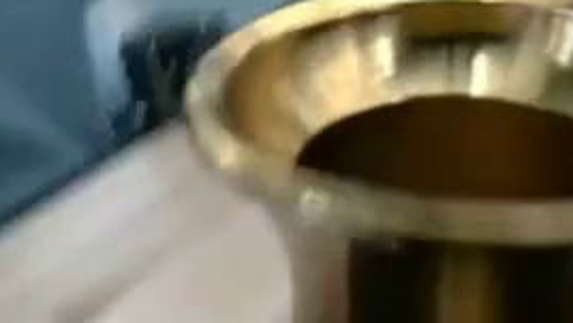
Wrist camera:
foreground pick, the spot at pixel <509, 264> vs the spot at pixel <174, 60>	spot at pixel <509, 264>
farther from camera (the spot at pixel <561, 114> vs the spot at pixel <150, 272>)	spot at pixel <150, 272>
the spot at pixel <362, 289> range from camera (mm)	59
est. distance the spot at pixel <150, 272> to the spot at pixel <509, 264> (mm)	272
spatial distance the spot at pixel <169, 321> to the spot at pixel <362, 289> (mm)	233
